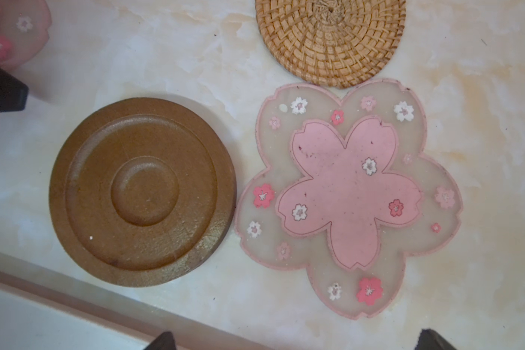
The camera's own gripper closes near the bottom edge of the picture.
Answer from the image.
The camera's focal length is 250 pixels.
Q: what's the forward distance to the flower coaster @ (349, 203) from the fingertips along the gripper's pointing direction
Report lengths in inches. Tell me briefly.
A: About 3.6 inches along the axis.
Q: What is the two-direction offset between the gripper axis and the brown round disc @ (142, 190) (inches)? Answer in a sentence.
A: The gripper should go 3.9 inches left and 0.9 inches up.
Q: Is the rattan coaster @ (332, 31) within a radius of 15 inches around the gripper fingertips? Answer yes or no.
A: yes
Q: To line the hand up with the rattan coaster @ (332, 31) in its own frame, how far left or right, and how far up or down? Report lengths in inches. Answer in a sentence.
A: In the tool frame, pointing the fingers straight at the rattan coaster @ (332, 31) calls for a shift of 1.0 inches right and 4.4 inches up.
